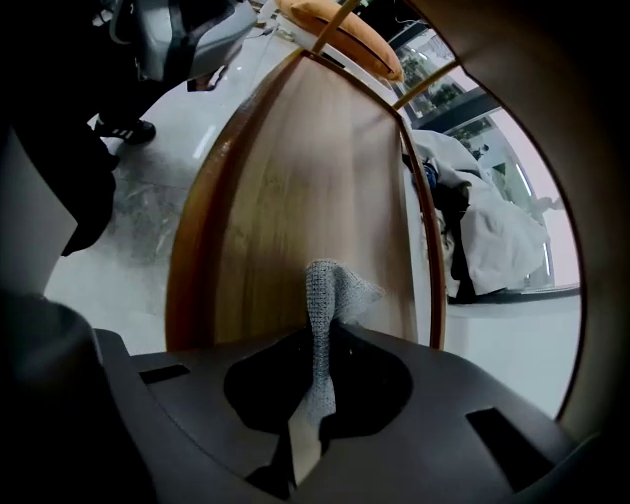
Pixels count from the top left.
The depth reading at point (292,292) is 10 centimetres.
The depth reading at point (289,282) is 10 centimetres.
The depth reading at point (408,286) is 21 centimetres.
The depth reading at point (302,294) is 12 centimetres.
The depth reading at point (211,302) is 7 centimetres.
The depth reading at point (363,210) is 17 centimetres.
